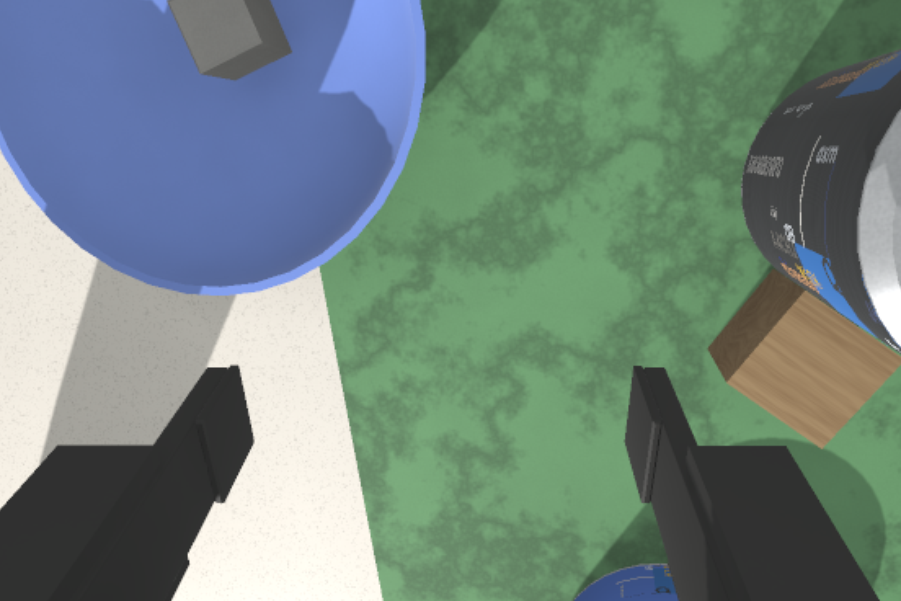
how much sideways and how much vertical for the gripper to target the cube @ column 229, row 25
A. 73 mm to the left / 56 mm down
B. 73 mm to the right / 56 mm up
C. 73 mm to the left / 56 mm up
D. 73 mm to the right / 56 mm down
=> C
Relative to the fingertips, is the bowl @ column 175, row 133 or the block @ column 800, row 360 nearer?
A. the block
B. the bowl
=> A
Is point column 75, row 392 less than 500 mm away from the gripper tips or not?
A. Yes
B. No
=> A
